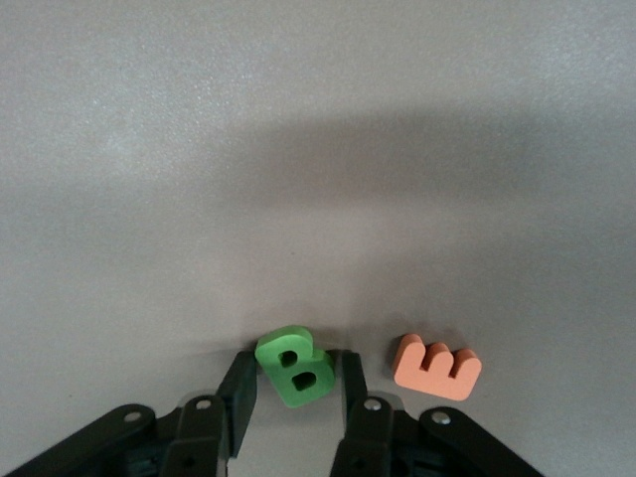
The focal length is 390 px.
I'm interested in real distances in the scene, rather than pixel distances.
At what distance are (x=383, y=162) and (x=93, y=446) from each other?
0.120 m

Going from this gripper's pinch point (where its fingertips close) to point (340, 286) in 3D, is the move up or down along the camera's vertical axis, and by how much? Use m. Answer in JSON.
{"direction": "up", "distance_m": 0.045}

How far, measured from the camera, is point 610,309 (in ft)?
0.500

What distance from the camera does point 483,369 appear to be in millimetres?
160

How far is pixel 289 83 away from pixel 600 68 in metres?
0.105

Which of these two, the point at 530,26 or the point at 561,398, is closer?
the point at 530,26

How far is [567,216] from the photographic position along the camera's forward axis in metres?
0.142

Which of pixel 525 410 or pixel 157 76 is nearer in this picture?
pixel 157 76

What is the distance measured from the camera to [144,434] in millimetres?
106

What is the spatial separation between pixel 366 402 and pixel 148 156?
0.369 feet

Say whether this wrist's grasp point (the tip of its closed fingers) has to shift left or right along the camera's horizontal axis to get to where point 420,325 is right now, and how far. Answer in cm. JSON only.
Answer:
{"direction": "right", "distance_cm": 5.0}

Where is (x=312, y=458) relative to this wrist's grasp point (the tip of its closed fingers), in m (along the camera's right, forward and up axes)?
(0.006, 0.009, -0.035)

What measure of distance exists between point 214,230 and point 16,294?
0.283 feet

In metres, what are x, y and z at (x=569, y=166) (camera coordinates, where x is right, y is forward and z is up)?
(0.090, 0.138, 0.027)

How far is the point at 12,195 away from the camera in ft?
0.467

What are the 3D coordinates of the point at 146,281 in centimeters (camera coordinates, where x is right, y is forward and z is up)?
(-6.9, 15.1, -1.5)

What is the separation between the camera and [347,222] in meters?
0.144

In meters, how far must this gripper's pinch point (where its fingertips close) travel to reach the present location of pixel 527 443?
0.106

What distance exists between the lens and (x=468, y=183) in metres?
0.140

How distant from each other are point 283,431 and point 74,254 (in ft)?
0.374

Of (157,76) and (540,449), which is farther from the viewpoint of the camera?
(540,449)

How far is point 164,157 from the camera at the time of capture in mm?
138

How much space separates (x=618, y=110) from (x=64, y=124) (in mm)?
194

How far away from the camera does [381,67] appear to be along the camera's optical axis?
0.129 metres

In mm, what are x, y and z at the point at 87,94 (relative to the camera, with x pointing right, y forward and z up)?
(-81, 133, 51)
